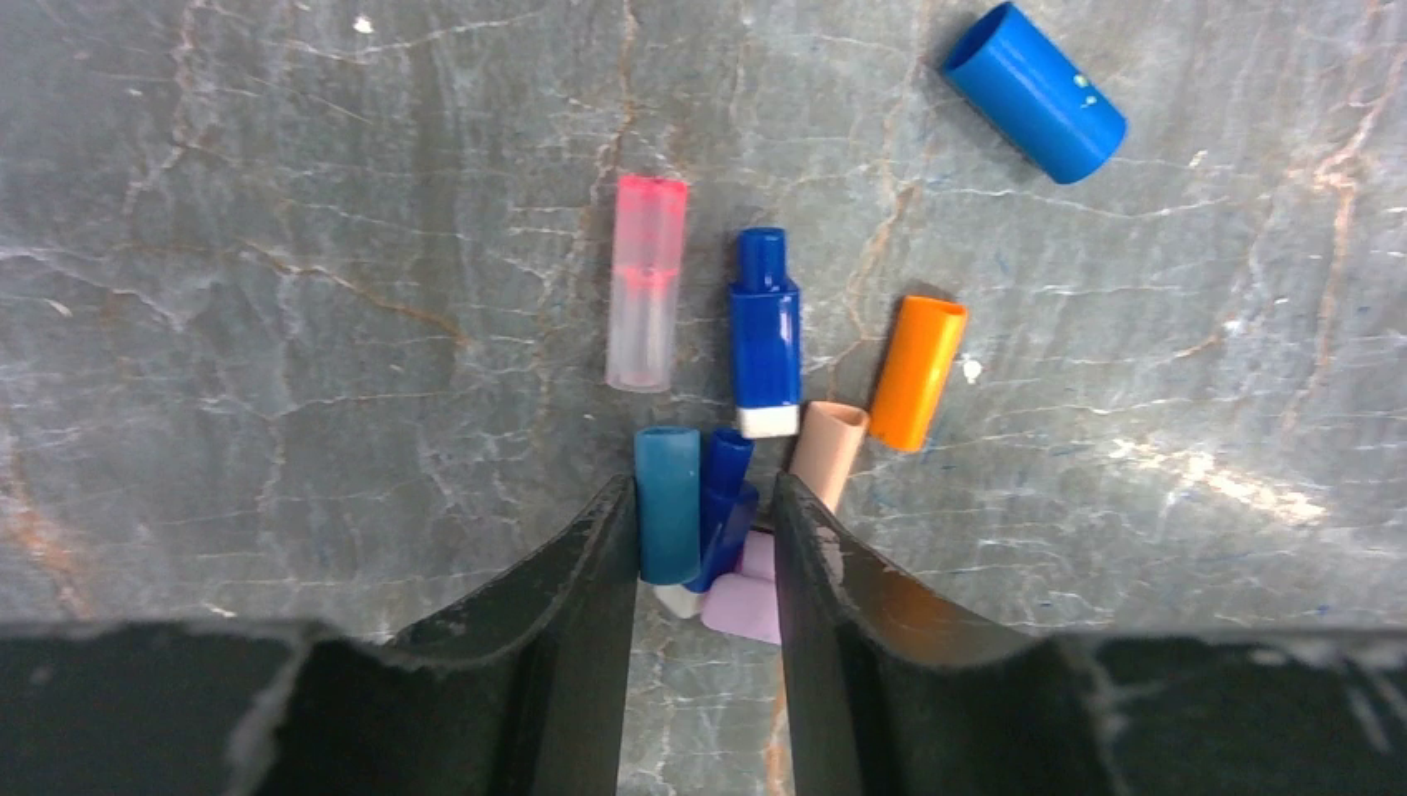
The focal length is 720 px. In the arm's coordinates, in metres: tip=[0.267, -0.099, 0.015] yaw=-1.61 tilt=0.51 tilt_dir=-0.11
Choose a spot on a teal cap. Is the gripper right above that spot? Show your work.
Teal cap: pixel (667, 504)
Where the gripper would land: (705, 489)
Gap right in the image ≈ -0.008 m
Gap up in the image ≈ 0.000 m
Image right, in the arm's axes = (cos(yaw), sin(yaw)) = (cos(-1.61), sin(-1.61)) = (-0.039, -0.999)
Image up, in the arm's axes = (-sin(yaw), cos(yaw)) = (0.999, -0.039)
Move = gap right × image right + gap up × image up = -0.008 × (-0.039, -0.999) + 0.000 × (0.999, -0.039) = (0.000, 0.008) m
Target = tip + move = (0.267, -0.099) + (0.000, 0.008) = (0.267, -0.091) m
Distance to move = √(0.000² + 0.008²) = 0.008 m
Lined up (within 0.02 m)? 0.008 < 0.02, so yes
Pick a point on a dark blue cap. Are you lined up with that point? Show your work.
Dark blue cap: pixel (722, 516)
Where the gripper would land: (705, 489)
Gap right in the image ≈ 0.003 m
Gap up in the image ≈ -0.004 m
Image right, in the arm's axes = (cos(yaw), sin(yaw)) = (cos(-1.61), sin(-1.61)) = (-0.039, -0.999)
Image up, in the arm's axes = (-sin(yaw), cos(yaw)) = (0.999, -0.039)
Move = gap right × image right + gap up × image up = 0.003 × (-0.039, -0.999) + (-0.004) × (0.999, -0.039) = (-0.004, -0.003) m
Target = tip + move = (0.267, -0.099) + (-0.004, -0.003) = (0.263, -0.102) m
Distance to move = √((-0.004)² + (-0.003)²) = 0.005 m
Lined up (within 0.02 m)? 0.005 < 0.02, so yes
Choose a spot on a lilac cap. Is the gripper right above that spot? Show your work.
Lilac cap: pixel (742, 606)
Where the gripper would land: (705, 489)
Gap right in the image ≈ 0.007 m
Gap up in the image ≈ -0.025 m
Image right, in the arm's axes = (cos(yaw), sin(yaw)) = (cos(-1.61), sin(-1.61)) = (-0.039, -0.999)
Image up, in the arm's axes = (-sin(yaw), cos(yaw)) = (0.999, -0.039)
Move = gap right × image right + gap up × image up = 0.007 × (-0.039, -0.999) + (-0.025) × (0.999, -0.039) = (-0.025, -0.006) m
Target = tip + move = (0.267, -0.099) + (-0.025, -0.006) = (0.242, -0.105) m
Distance to move = √((-0.025)² + (-0.006)²) = 0.026 m
Lined up (within 0.02 m)? 0.026 ≥ 0.02, so no
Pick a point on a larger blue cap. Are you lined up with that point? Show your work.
Larger blue cap: pixel (1034, 92)
Where the gripper would land: (705, 489)
Gap right in the image ≈ 0.055 m
Gap up in the image ≈ 0.076 m
Image right, in the arm's axes = (cos(yaw), sin(yaw)) = (cos(-1.61), sin(-1.61)) = (-0.039, -0.999)
Image up, in the arm's axes = (-sin(yaw), cos(yaw)) = (0.999, -0.039)
Move = gap right × image right + gap up × image up = 0.055 × (-0.039, -0.999) + 0.076 × (0.999, -0.039) = (0.074, -0.058) m
Target = tip + move = (0.267, -0.099) + (0.074, -0.058) = (0.341, -0.157) m
Distance to move = √(0.074² + (-0.058)²) = 0.094 m
Lined up (within 0.02 m)? 0.094 ≥ 0.02, so no
